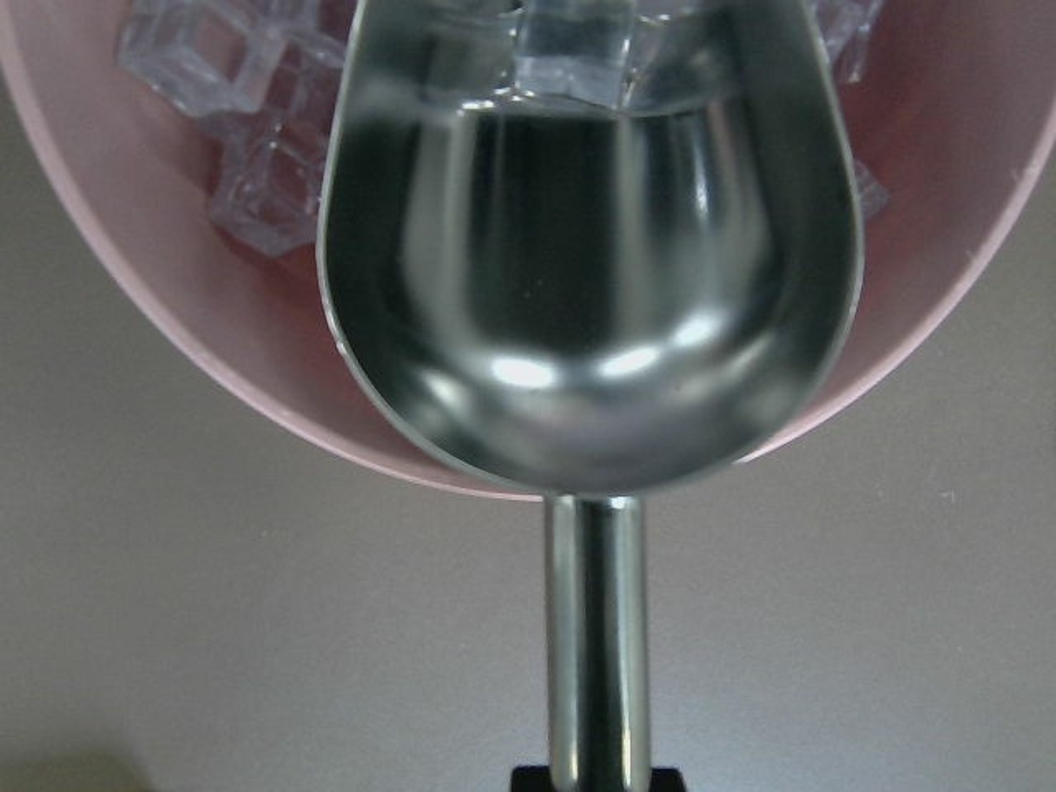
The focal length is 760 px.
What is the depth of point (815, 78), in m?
0.140
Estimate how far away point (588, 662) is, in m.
0.112
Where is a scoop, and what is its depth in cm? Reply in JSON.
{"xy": [588, 296], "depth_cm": 13.9}
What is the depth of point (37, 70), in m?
0.142
